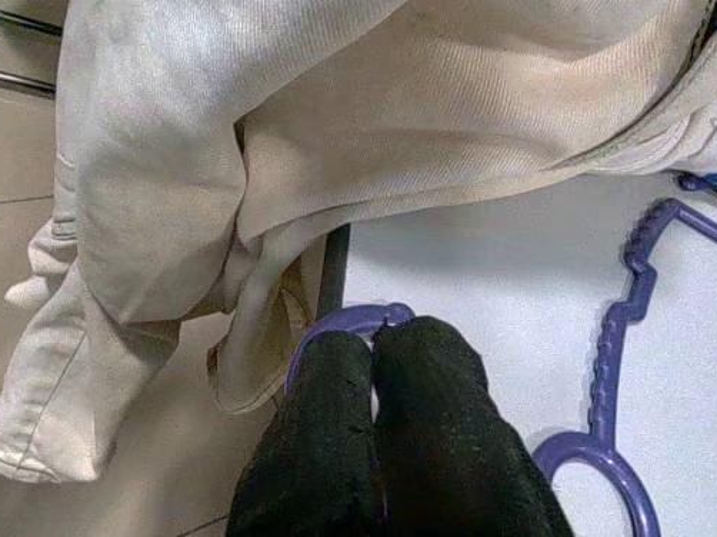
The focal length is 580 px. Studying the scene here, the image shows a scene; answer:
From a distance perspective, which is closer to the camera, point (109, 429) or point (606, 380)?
point (606, 380)

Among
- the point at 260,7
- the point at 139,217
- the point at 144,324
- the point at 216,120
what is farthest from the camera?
the point at 144,324

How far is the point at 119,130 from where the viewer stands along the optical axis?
0.137m

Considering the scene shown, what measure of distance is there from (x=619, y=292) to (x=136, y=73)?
0.549ft

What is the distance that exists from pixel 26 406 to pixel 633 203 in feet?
1.016

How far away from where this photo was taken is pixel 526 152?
0.143 m

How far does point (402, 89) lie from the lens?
130 mm

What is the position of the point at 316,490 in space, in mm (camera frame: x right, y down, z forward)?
(-5, 24, 60)

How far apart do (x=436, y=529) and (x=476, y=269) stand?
12.6 cm

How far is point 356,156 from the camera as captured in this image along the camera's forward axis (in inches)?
5.83

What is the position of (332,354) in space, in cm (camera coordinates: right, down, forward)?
(-0.4, 1.3, 8.7)

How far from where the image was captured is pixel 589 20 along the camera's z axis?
10.3cm

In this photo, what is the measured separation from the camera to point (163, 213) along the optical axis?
0.554ft

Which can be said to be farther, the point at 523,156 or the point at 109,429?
the point at 109,429

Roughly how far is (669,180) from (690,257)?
0.124ft

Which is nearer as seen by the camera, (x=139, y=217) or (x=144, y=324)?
(x=139, y=217)

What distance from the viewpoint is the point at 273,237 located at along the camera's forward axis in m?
0.175

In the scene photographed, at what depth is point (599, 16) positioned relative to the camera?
10.2 cm

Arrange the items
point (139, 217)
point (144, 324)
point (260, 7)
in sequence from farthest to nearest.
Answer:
point (144, 324), point (139, 217), point (260, 7)

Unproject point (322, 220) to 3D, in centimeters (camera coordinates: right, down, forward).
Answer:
(-1.1, -1.3, 16.4)

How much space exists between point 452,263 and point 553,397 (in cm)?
4.8

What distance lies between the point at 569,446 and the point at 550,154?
0.255 feet

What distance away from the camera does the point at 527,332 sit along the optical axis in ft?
0.576
